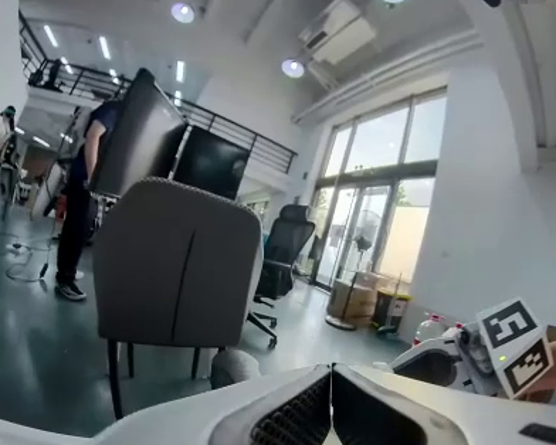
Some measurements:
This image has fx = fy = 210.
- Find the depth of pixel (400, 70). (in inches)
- Approx. 129.4 in.
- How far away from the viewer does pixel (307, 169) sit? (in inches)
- Approx. 215.5 in.
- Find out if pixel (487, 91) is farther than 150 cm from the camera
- Yes.
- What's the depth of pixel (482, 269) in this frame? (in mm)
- Approx. 1599 mm.
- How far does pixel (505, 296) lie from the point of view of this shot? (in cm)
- Approx. 130.7 cm.
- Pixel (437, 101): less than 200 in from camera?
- Yes.
